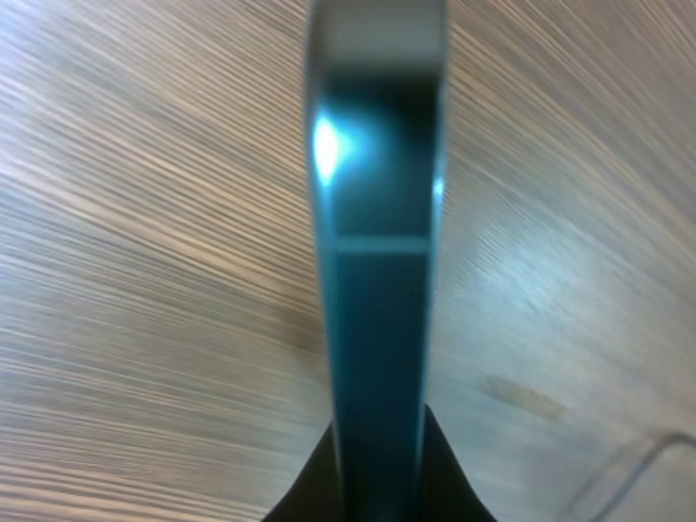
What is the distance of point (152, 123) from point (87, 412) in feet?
0.448

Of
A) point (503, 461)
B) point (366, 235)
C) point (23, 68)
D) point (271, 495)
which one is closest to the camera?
point (366, 235)

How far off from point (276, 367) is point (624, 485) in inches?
13.08

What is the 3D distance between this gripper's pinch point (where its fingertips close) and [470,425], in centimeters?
22.6

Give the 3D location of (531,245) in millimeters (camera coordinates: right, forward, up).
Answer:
(101, 251, 8)

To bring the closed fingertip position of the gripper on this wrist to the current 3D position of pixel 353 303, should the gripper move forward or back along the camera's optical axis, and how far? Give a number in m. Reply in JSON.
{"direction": "back", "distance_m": 0.049}

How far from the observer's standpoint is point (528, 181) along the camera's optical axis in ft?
0.767

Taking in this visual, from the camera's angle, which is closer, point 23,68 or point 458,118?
point 23,68

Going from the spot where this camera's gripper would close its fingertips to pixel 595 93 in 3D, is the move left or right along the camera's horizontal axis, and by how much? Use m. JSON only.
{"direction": "right", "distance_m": 0.116}

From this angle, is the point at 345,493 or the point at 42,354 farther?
the point at 42,354

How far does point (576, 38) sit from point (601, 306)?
161mm

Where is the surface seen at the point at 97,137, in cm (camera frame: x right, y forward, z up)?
(-9.2, 18.0, 4.6)

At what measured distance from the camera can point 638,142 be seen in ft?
0.793

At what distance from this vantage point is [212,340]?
8.87 inches

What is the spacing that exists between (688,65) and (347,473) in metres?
0.277

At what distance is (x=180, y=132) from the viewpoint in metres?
0.186

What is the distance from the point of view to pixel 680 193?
0.263 m

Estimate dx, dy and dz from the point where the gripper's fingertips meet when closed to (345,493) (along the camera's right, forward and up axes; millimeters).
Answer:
(-7, -31, 3)

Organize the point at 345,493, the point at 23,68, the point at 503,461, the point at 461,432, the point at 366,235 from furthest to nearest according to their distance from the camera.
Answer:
the point at 503,461 → the point at 461,432 → the point at 23,68 → the point at 345,493 → the point at 366,235

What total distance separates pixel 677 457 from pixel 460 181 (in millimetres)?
353

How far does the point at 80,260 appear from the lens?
0.644 feet

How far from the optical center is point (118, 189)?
7.43 inches

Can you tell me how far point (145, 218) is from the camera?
19.6cm

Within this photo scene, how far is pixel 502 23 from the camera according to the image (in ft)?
0.652

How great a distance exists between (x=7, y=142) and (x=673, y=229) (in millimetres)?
337

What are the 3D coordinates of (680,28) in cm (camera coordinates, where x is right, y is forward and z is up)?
(16.6, 22.0, 11.6)

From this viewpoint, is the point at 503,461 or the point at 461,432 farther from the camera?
the point at 503,461
